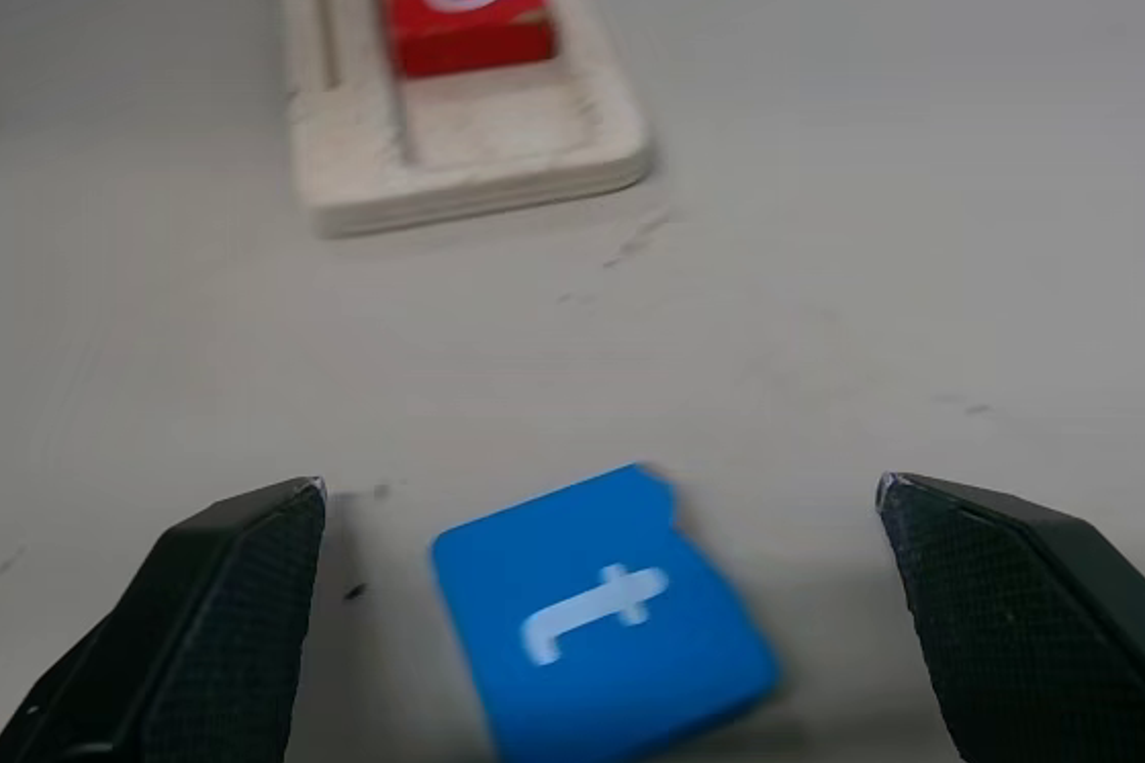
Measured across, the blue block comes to 29 mm.
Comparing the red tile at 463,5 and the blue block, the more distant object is the red tile.
